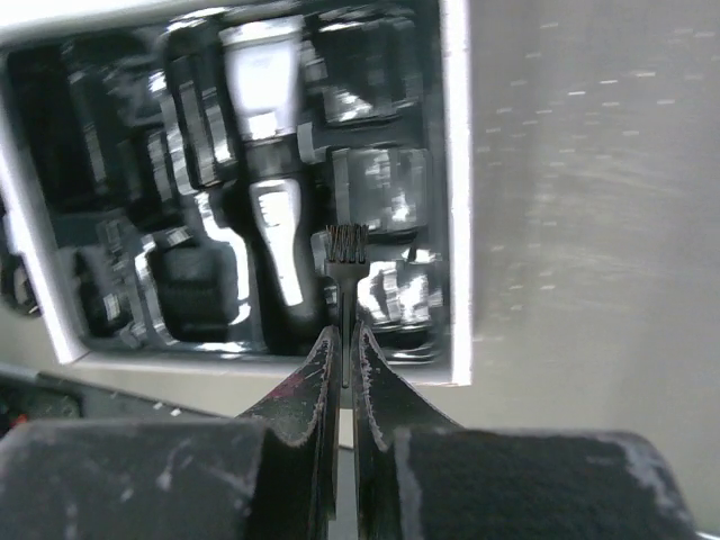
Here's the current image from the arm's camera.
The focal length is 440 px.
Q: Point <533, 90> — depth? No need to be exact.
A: around 24 centimeters
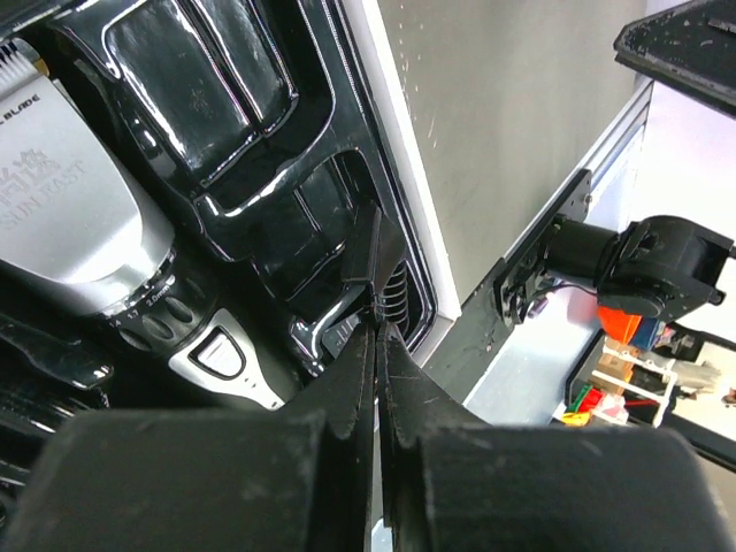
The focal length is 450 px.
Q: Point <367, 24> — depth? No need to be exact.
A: around 13 centimeters
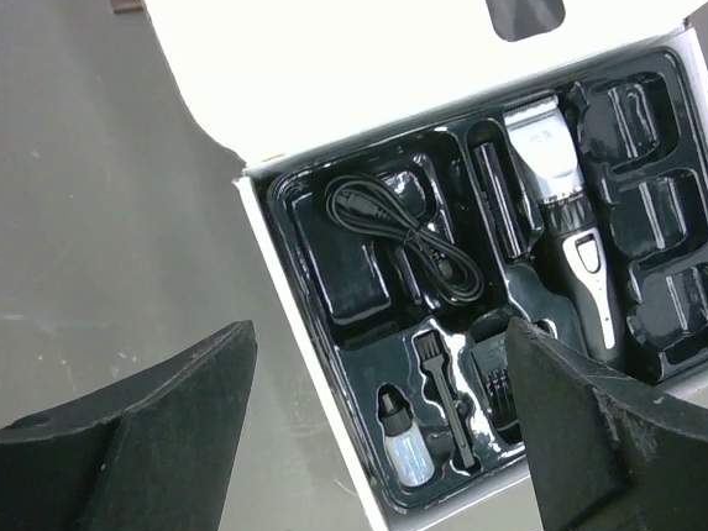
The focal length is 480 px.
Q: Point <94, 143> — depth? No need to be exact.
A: around 28 centimeters
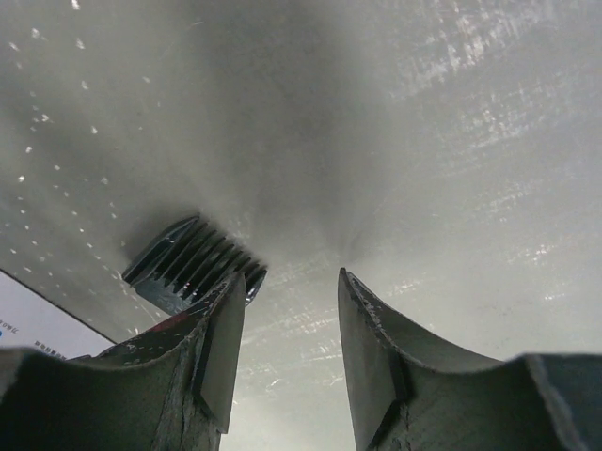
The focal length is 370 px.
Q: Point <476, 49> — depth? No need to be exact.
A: around 11 centimeters
